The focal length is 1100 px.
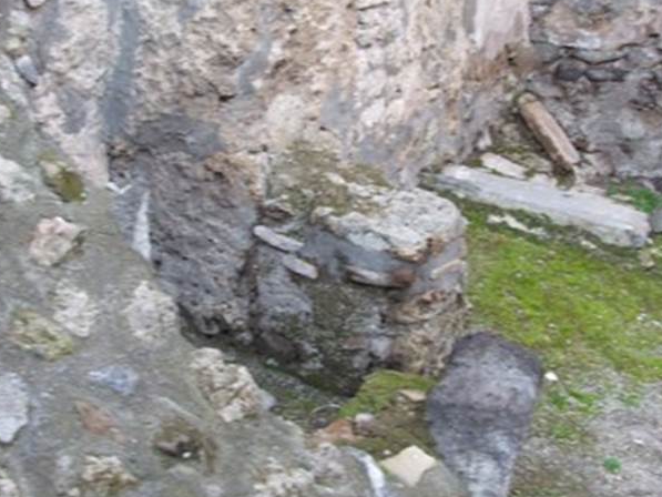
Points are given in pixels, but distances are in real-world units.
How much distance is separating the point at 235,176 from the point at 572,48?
2.54 meters

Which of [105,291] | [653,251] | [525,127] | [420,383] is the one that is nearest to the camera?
[105,291]

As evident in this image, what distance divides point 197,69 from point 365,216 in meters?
0.60

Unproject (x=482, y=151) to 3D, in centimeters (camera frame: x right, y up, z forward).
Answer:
(69, 44, 498)

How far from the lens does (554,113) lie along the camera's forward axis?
5193 millimetres

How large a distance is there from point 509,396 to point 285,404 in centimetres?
78

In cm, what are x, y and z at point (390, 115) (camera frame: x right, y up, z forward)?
(21, 47, 388)

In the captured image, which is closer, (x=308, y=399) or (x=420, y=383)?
(x=420, y=383)

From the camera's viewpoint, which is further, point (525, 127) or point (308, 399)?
point (525, 127)

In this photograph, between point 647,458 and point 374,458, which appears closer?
point 374,458

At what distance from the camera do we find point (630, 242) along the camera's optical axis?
169 inches

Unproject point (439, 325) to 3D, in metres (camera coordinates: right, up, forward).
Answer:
(0.30, -0.22, 3.09)

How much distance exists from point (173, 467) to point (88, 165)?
1.38 metres

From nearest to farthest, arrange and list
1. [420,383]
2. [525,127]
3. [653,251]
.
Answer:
1. [420,383]
2. [653,251]
3. [525,127]

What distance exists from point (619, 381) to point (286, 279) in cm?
110

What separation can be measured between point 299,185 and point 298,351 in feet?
1.52

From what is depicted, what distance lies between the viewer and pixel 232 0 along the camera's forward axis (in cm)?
287

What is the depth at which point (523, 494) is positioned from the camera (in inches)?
109

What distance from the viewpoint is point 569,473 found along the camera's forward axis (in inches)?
114

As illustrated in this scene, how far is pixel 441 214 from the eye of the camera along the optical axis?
3.04 metres

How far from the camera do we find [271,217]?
3077 mm

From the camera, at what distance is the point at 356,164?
10.6ft

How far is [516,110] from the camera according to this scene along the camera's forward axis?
5.16 m
